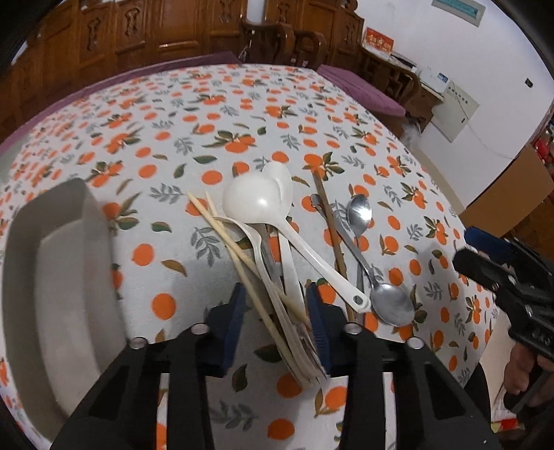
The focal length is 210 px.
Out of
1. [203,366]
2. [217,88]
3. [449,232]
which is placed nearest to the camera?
[203,366]

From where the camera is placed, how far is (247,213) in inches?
7.15

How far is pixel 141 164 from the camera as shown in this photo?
204 mm

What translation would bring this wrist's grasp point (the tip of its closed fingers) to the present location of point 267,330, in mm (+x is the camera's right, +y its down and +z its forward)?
(-7, 38, 20)

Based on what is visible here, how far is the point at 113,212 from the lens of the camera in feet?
0.552

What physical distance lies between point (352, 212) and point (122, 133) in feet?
1.087

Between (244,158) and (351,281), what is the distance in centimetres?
17.8

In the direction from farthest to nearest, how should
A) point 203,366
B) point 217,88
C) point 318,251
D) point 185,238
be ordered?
point 217,88
point 318,251
point 185,238
point 203,366

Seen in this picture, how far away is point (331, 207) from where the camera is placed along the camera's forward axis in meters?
0.225

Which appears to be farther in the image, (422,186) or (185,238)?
(422,186)

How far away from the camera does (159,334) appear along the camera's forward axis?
0.130 m

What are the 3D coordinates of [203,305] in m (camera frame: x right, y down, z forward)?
(-0.056, 0.053, 0.150)

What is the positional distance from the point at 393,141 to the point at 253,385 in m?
0.467

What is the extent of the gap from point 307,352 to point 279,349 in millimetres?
22

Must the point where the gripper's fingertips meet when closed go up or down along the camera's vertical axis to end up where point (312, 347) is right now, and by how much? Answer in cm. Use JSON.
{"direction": "down", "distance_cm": 5.2}

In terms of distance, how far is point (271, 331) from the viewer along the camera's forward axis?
146mm

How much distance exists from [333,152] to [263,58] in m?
0.664

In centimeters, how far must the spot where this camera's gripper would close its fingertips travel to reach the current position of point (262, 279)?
3.3

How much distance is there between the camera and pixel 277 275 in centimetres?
17.1

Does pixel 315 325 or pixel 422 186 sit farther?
pixel 422 186

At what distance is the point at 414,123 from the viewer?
122.7 cm

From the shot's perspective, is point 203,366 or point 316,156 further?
point 316,156

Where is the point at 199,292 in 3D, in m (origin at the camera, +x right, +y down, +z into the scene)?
(-0.060, 0.044, 0.155)

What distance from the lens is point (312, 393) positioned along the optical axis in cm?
13.1

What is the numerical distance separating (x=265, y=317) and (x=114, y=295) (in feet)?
0.414

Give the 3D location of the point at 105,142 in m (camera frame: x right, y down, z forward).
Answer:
(-0.248, -0.135, 0.211)

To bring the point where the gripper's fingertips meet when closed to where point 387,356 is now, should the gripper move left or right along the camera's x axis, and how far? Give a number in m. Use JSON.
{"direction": "right", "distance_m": 0.042}
